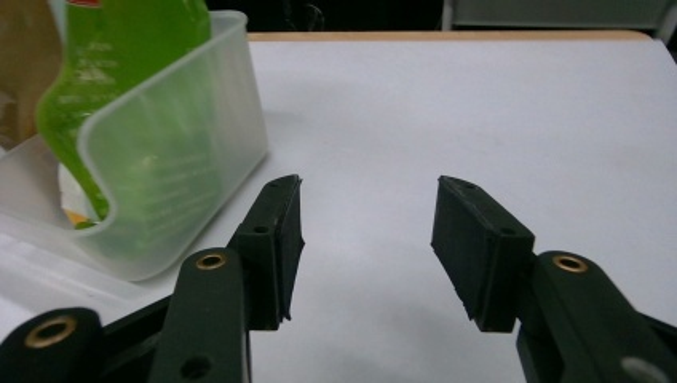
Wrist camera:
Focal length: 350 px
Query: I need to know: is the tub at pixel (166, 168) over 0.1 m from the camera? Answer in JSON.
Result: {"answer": true}
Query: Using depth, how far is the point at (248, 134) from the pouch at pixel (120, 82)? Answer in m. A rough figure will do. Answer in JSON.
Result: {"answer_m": 0.07}
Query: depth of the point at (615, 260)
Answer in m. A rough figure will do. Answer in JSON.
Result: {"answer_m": 0.15}
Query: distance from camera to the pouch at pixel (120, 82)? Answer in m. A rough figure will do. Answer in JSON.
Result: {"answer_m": 0.16}
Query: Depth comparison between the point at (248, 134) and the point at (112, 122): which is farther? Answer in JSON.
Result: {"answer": "point at (248, 134)"}
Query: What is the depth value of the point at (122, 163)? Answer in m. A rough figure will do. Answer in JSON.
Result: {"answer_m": 0.14}
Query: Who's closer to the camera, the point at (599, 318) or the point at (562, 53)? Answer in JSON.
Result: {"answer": "point at (599, 318)"}
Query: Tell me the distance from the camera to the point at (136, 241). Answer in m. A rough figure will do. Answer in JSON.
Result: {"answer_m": 0.16}
